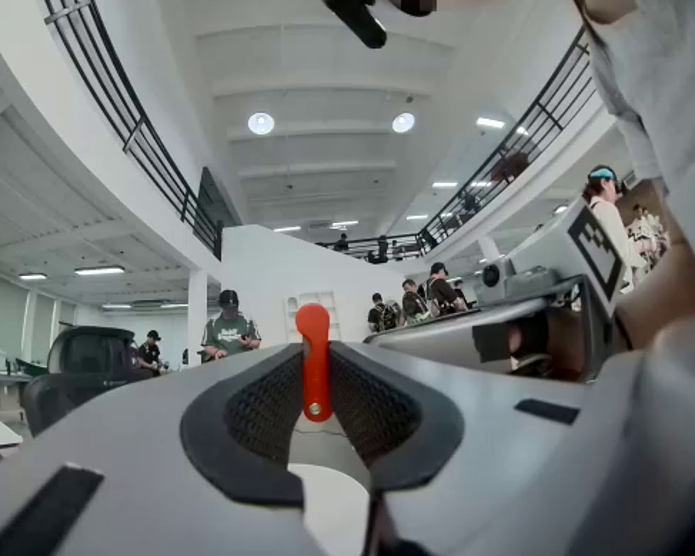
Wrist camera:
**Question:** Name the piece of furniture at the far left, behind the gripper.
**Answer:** a black office chair

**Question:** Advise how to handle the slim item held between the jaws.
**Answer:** Grip its sides gently and keep it upright

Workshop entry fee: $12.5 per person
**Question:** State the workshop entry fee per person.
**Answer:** The workshop entry fee is $12.5 per person.

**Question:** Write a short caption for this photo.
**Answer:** Robot gripper in a busy, bright hall

**Question:** Determine the distance from pixel (186, 103) to the point located at (313, 359). Measure in m.
**Answer:** 4.56

